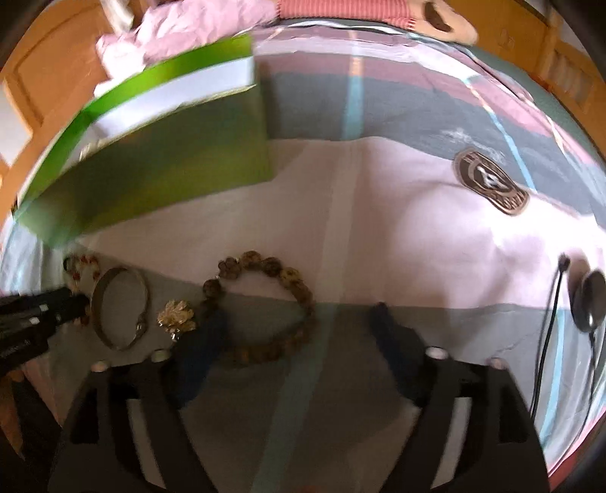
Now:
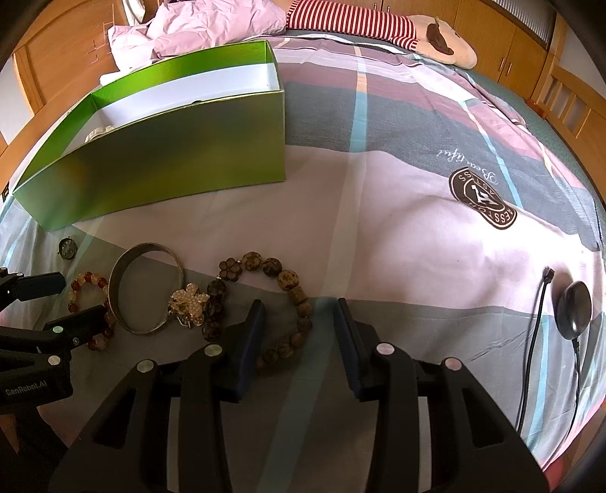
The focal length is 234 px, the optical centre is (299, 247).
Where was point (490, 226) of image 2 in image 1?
[500, 212]
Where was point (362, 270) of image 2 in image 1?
[357, 270]
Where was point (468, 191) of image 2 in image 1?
[475, 174]
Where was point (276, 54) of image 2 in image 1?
[264, 47]
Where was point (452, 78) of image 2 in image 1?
[453, 55]
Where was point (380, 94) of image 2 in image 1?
[377, 76]
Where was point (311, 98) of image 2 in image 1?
[303, 87]
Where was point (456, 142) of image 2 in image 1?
[460, 121]
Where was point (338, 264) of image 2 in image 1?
[331, 265]
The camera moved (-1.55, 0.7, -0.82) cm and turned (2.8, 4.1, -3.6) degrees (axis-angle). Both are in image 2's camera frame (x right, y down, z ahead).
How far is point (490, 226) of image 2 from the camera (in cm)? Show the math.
Match in image 1: (500, 212)
Lens distortion: too large to triangulate
Estimated depth: about 14.6 cm
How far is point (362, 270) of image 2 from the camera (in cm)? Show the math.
Match in image 1: (357, 270)
Lens distortion: small
Corrected for the turn = (357, 270) rotated by (-2.8, -4.1, 3.6) degrees = (338, 284)
Disparity in x = 338 - 362 = -24 px
Pixels from centre = 338 - 299 = 39 px
Depth = (focal length * move right - pixels from centre * move ahead) / disparity = (234 * (-1.55) - 39 * (-0.82)) / (-24) = (-362.7 - (-31.98)) / (-24) = -330.72 / (-24) = 13.8 cm
